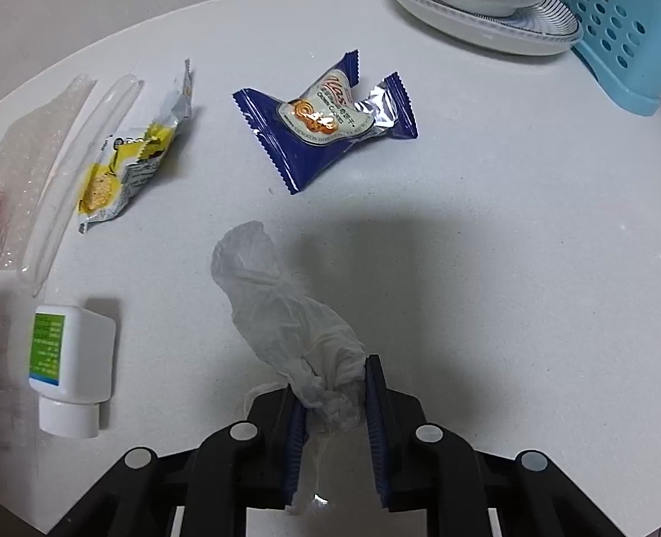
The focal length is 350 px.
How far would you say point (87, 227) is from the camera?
201 millimetres

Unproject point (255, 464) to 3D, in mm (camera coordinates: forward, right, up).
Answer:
(68, -17, -44)

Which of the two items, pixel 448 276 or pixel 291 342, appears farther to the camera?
pixel 448 276

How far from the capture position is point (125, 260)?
18.7 centimetres

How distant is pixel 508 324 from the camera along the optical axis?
156 millimetres

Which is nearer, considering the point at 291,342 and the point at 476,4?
the point at 291,342

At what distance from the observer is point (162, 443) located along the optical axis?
148mm

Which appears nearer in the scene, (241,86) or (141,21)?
(241,86)

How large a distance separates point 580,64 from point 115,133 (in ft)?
1.384

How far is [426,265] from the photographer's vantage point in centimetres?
17.0

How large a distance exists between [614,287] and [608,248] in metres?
0.025

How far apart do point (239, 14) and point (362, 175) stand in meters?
0.261

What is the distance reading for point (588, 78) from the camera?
8.77 inches

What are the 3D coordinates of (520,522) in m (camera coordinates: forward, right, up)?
(0.048, 0.039, -0.052)

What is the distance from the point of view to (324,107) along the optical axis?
162 millimetres

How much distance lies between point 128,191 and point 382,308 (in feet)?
0.564

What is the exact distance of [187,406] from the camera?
15.4 centimetres

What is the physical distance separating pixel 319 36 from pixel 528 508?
1.064 feet

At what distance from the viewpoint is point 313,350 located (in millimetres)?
103

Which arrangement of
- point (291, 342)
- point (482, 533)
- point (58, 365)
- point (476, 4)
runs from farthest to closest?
point (476, 4), point (58, 365), point (291, 342), point (482, 533)

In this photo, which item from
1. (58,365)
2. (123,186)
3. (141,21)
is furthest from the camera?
(141,21)

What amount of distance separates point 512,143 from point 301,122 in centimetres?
13.7

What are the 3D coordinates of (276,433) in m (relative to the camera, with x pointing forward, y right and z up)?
(0.077, -0.014, -0.040)
